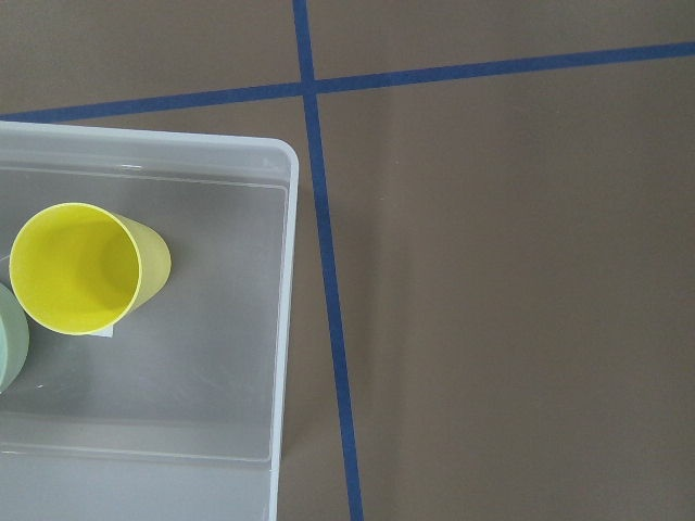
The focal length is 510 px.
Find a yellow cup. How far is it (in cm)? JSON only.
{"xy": [80, 269], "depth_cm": 34.6}
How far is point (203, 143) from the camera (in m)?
0.273
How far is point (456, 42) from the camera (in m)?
0.368
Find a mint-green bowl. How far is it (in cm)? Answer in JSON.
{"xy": [8, 335], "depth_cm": 34.5}
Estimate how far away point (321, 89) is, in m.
0.369
